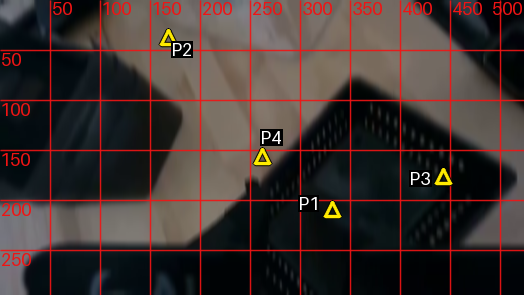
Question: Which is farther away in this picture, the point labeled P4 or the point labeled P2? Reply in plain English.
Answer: The point labeled P2 is deeper.

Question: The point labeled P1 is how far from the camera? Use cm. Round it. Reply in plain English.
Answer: Roughly 8 cm.

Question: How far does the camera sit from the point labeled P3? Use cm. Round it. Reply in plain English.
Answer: It's roughly 19 cm from the lens.

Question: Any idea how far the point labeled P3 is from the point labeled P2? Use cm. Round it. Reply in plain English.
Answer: Around 35 cm, point to point.

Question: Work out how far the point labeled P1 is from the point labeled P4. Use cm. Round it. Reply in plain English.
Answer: About 19 cm apart.

